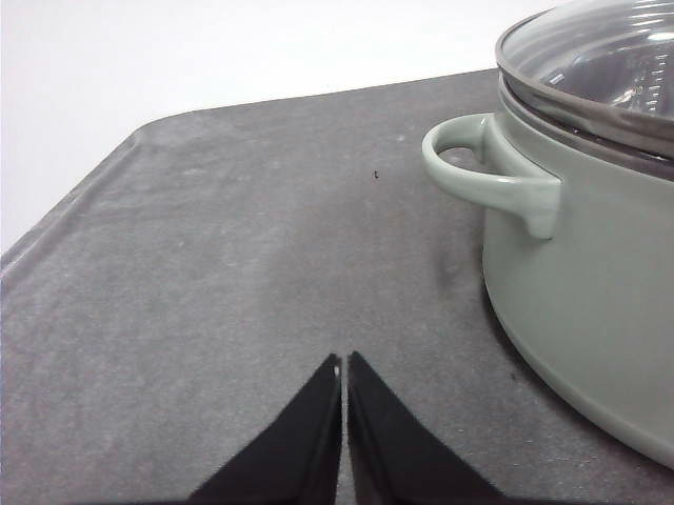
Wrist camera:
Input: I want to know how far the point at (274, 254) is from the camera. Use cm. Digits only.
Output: 38.9
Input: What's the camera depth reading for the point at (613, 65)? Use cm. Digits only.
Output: 27.5
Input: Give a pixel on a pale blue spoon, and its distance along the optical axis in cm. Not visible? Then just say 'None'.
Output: None
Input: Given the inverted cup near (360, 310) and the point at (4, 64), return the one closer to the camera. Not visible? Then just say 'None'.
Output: None
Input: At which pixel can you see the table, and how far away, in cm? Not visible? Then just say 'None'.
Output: (212, 262), 39.2 centimeters
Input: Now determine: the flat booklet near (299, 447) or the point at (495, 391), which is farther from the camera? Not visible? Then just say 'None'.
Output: None
